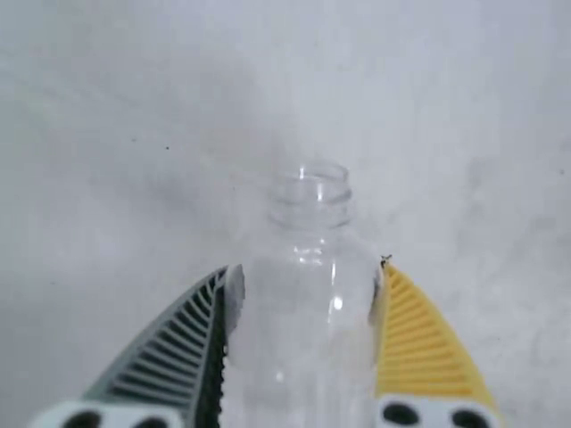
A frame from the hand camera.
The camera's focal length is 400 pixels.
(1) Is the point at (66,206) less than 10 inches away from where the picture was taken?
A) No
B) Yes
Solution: B)
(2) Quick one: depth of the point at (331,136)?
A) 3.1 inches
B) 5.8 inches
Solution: B)
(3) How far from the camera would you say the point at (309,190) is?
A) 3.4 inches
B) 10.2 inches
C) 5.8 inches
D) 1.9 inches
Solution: C)
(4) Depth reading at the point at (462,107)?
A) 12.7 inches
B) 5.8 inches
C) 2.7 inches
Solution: B)
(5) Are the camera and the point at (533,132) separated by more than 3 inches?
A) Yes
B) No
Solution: A)
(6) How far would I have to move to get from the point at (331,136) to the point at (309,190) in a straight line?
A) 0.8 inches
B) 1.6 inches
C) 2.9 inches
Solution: A)
